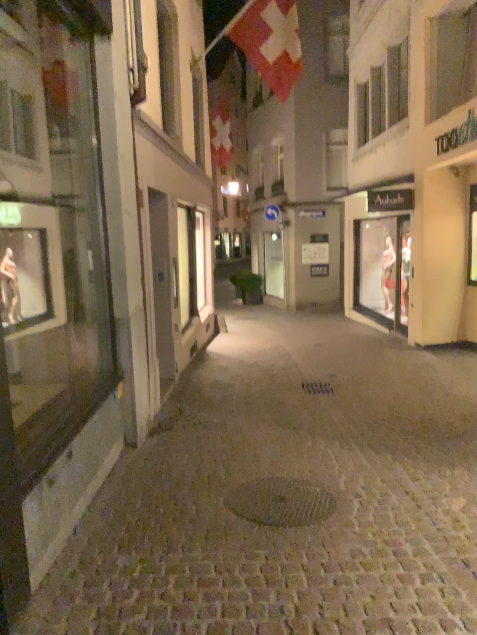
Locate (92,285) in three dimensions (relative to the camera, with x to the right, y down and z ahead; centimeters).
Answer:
(-113, -20, 412)

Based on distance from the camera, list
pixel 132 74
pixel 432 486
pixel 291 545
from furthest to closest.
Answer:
1. pixel 132 74
2. pixel 432 486
3. pixel 291 545

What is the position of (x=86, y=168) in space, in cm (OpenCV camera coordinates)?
(-113, -106, 397)

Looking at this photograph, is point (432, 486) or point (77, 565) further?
point (432, 486)

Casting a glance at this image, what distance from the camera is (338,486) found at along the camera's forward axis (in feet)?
11.7

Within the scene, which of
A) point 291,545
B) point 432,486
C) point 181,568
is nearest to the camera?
point 181,568

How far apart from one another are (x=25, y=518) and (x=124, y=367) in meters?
1.93

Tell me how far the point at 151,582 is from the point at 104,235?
2565 mm

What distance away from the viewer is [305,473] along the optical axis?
379 cm

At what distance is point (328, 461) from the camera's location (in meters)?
4.02

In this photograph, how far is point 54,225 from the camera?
139 inches

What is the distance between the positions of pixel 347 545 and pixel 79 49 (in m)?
3.76

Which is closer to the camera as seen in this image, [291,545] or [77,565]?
[77,565]

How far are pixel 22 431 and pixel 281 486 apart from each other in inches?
67.9

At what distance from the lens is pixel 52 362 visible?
4203 mm

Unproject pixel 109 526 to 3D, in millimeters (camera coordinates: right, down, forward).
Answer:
(-731, 1231, 3031)

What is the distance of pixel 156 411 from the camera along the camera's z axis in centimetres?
493

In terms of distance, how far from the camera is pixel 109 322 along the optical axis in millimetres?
4285

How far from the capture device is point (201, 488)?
3.54 meters

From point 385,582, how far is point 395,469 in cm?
144

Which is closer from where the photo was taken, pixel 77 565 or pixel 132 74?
pixel 77 565

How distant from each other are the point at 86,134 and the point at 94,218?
620 millimetres

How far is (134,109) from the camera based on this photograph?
4.53 metres
